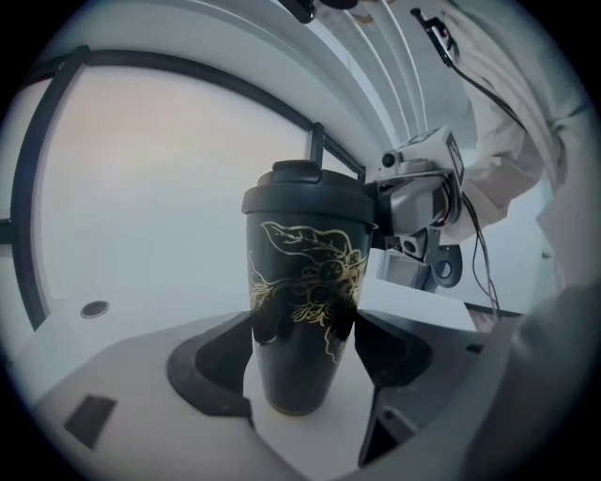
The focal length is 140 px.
[INFO] depth of the travel cup near [299, 273] (centimeters): 7.8
[INFO] depth to the surface at [359, 281] (centimeters): 9.1
[INFO] camera depth of the surface at [264, 350] (centimeters): 9.1
[INFO] viewer distance to the surface at [205, 294] (centimeters): 37.0
[INFO] farther item, the surface at [236, 119] vs the surface at [304, 178]: surface at [236, 119]
[INFO] measured depth of the surface at [357, 244] (centimeters): 8.3
[INFO] depth to the surface at [254, 255] (centimeters): 8.8
[INFO] the travel cup near [299, 273] / the surface at [205, 294] distance (centimeters): 44.2
